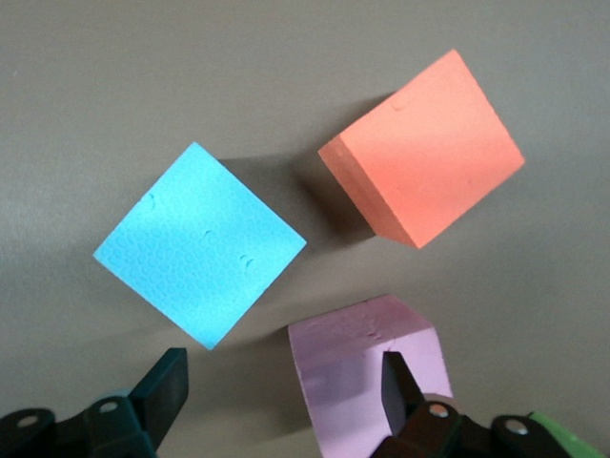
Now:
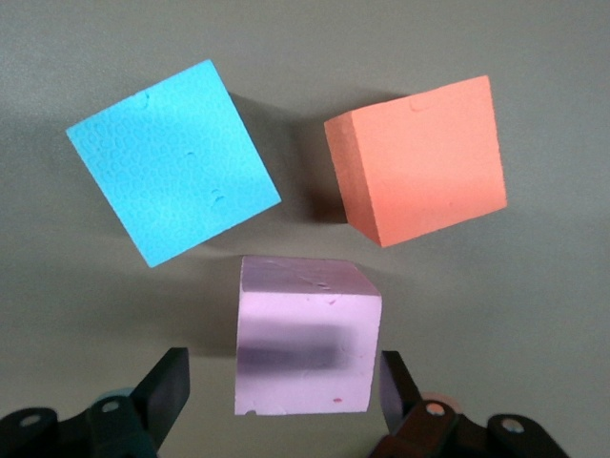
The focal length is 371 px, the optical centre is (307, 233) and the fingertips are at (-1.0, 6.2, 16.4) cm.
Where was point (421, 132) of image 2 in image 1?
[413, 126]
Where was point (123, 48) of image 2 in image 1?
[116, 159]
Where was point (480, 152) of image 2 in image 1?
[477, 120]
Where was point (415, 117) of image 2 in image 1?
[401, 115]
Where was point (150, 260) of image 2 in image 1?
[207, 343]
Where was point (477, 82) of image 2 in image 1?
[447, 59]
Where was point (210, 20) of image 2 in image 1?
[181, 103]
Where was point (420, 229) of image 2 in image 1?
[449, 217]
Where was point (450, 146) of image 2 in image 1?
[446, 128]
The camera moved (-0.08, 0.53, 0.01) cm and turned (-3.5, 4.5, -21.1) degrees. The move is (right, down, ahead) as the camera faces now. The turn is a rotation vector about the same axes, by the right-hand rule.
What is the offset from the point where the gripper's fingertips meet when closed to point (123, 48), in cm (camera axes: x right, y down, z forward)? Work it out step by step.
In image 1: (116, 159)
Lens distortion: small, but the shift is too small to rely on once the turn is undone
Depth by eye ≈ 18.4 cm
Right of the camera ≈ -9.3 cm
Down from the camera ≈ -9.3 cm
From the fingertips = (right, down, depth) - fingertips = (-9.3, -9.3, 18.4) - (-1.0, 6.2, 16.4) = (-8.3, -15.5, 2.0) cm
Is that point where the fingertips would close? no
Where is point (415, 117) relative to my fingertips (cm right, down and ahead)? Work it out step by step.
In image 1: (401, 115)
Lens distortion: small
Without the rotation = (401, 115) rotated by (3.5, -4.5, 21.1) degrees = (412, 130)
Parallax in y = 130 - 117 = 13 px
Pixels from centre = 130 - 233 = -103 px
Depth = (focal length * move down - pixels from centre * move ahead) / parallax = (371 * 0.53 - (-103) * 0.01) / 13 = (196.63 - (-1.03)) / 13 = 197.66 / 13 = 15.2 cm
Right of the camera = (x - centre x) * depth / focal length = (415 - 307) * 15.2 / 371 = 4.4 cm
Down from the camera = (y - centre y) * depth / focal length = (117 - 233) * 15.2 / 371 = -4.8 cm
From the fingertips = (right, down, depth) - fingertips = (4.4, -4.8, 15.2) - (-1.0, 6.2, 16.4) = (5.4, -11.0, -1.2) cm
Is that point where the fingertips would close? no
